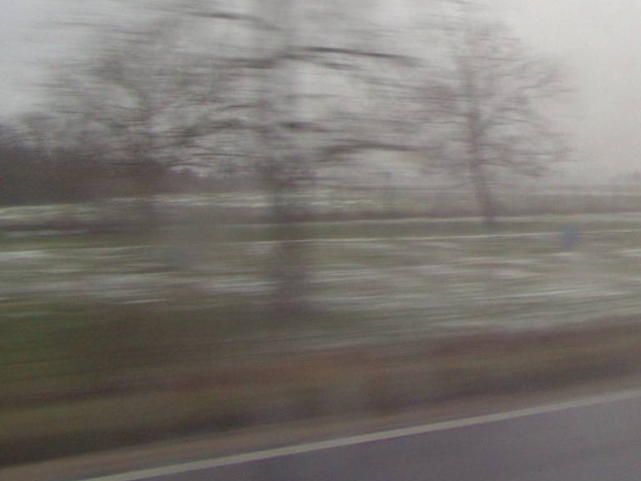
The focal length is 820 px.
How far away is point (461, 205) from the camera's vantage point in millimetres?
51949

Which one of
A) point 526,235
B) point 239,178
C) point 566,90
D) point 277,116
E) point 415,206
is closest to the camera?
point 566,90

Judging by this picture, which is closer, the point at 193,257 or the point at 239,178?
the point at 193,257

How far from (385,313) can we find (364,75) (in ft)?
15.0

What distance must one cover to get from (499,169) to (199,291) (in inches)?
235

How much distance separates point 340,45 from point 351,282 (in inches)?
237

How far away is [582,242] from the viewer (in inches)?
1081

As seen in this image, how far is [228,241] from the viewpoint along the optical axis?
9.08 meters

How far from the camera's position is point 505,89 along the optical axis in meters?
12.0

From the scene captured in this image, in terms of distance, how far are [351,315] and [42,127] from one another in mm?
5412

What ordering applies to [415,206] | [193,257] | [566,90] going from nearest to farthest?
[193,257] → [566,90] → [415,206]

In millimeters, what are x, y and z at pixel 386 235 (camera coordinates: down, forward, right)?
(-149, 31126, 2495)

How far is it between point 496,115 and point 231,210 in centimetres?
533

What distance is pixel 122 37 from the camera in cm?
1370

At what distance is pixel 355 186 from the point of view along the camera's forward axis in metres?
15.8

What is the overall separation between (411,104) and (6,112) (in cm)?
594

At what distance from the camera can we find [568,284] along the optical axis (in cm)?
1751

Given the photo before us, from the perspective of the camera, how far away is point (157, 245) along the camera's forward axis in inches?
341

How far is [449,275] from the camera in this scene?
65.3ft

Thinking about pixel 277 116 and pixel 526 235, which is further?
pixel 526 235

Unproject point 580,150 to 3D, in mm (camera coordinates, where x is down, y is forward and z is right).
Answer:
(-1309, 12176, 3976)

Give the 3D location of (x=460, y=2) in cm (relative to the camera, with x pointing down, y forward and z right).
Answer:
(-419, 1471, 254)

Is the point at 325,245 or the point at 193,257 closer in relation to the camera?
the point at 193,257
